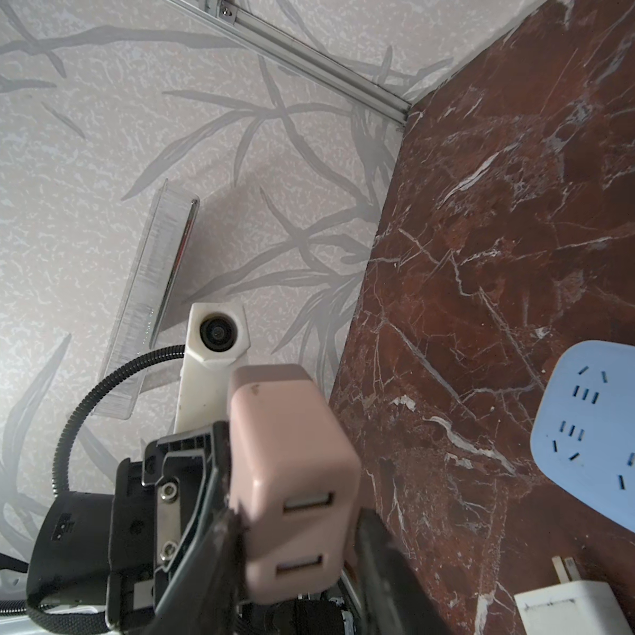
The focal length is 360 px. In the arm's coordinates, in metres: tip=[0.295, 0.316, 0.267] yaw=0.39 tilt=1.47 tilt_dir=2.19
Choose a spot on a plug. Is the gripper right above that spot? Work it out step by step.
Plug: pixel (575, 607)
Where the gripper would land: right of the picture
Error right in the picture ≈ -0.082 m
Error up in the picture ≈ 0.015 m
Picture right, in the arm's axes = (cos(yaw), sin(yaw)) = (cos(0.39), sin(0.39)) = (0.925, 0.380)
Picture up, in the arm's axes = (-sin(yaw), cos(yaw)) = (-0.380, 0.925)
Move = error right · picture right + error up · picture up = -0.082 · (0.925, 0.380) + 0.015 · (-0.380, 0.925) = (-0.082, -0.017) m
Target = tip + move = (0.295, 0.316) + (-0.082, -0.017) = (0.213, 0.299) m
Distance to move = √((-0.082)² + (-0.017)²) = 0.084 m
Lined up (within 0.02 m)? 0.084 ≥ 0.02, so no
